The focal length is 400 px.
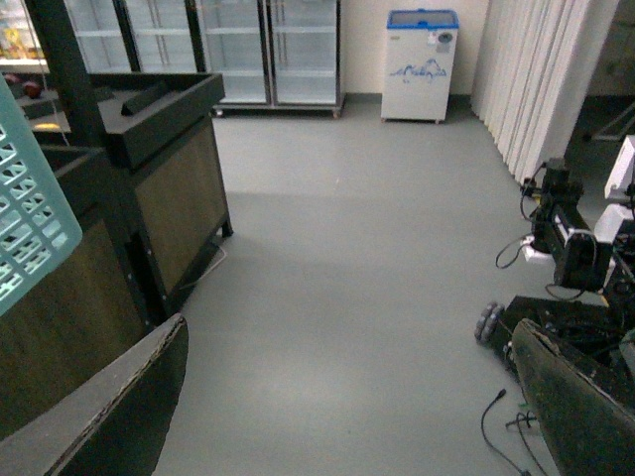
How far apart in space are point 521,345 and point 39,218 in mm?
353

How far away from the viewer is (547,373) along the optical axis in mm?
86

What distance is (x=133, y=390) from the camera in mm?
74

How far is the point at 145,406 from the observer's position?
78 millimetres

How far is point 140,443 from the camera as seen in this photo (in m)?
0.078

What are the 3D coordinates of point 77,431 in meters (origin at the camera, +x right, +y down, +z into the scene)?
(-0.038, 0.030, 0.062)

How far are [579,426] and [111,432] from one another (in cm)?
8.9

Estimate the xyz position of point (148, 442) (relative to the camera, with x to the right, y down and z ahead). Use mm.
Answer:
(-35, 41, 81)

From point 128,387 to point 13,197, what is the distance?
29.5cm

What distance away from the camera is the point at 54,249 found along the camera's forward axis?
0.339 meters

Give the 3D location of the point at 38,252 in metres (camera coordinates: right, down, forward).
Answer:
(-0.233, 0.008, 0.326)

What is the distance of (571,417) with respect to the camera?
80 mm

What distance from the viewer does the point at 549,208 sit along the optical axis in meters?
0.942

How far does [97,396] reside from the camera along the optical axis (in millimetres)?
70

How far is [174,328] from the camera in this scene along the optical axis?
0.296 feet
